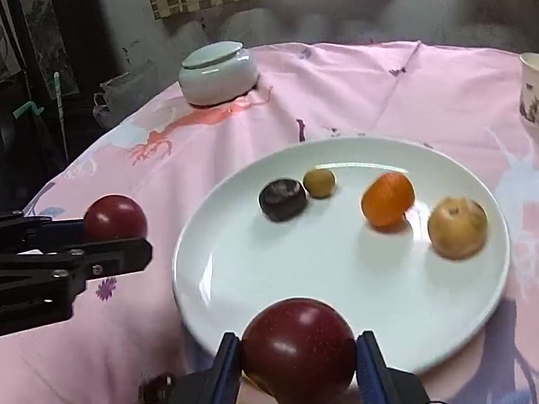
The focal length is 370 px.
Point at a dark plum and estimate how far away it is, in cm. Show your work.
Position in the image: (283, 200)
Edges: (262, 211), (303, 186)
Size in pixels = √((303 − 262)² + (211 − 186)²) = 48 px
Physical size ≈ 4.3 cm
Distance from the camera = focal length × physical size / size in pixels = 370 × 4.3 / 48 = 33.1 cm
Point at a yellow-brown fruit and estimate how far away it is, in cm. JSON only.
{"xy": [458, 227], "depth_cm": 24.8}
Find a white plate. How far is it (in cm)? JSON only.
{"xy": [246, 277], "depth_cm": 29.2}
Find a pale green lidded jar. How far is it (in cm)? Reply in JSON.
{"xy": [218, 72], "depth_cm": 54.2}
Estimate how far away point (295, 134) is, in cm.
44.2
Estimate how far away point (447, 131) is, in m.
0.400
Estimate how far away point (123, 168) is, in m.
0.483
